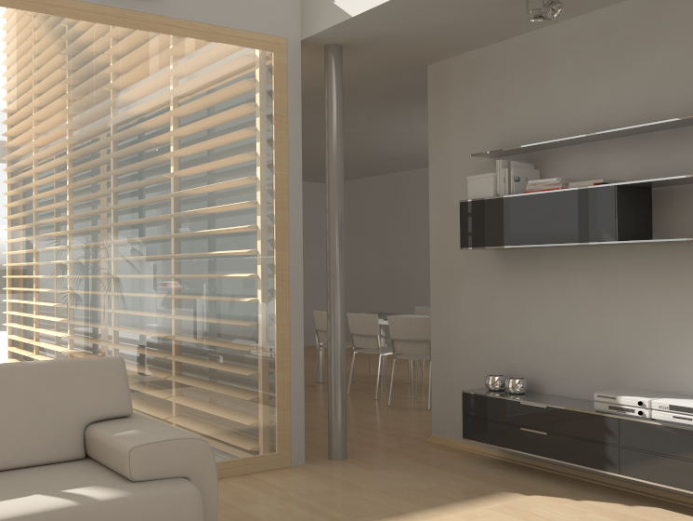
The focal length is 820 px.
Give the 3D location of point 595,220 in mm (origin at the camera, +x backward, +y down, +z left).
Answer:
(-4342, -209, -1320)

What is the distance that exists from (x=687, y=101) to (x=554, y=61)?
3.20ft

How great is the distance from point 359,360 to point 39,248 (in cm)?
730

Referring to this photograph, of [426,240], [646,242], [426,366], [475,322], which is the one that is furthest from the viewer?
[426,240]

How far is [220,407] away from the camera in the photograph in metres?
4.92

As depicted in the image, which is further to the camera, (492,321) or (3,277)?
(492,321)

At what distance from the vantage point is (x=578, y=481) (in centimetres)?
472

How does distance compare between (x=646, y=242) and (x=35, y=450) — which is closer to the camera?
(x=35, y=450)

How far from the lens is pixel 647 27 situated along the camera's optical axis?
4.43m

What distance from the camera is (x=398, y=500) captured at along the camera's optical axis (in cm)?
438

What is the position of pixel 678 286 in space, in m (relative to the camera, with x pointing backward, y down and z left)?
(-4.27, 0.13, -1.73)

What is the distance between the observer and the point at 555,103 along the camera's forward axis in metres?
4.96

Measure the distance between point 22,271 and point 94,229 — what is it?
43 cm

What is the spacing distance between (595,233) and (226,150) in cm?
220

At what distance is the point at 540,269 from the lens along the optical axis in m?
5.06

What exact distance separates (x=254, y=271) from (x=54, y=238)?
121cm

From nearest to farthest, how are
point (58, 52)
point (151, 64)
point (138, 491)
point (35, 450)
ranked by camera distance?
point (138, 491) → point (35, 450) → point (58, 52) → point (151, 64)

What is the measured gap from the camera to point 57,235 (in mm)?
4401

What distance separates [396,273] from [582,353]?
25.2 ft

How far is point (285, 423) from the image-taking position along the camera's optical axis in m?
5.17

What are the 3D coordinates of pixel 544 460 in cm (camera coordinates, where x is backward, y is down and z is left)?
(-503, 123, -122)

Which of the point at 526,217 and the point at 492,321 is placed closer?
the point at 526,217

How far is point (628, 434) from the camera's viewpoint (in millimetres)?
4177
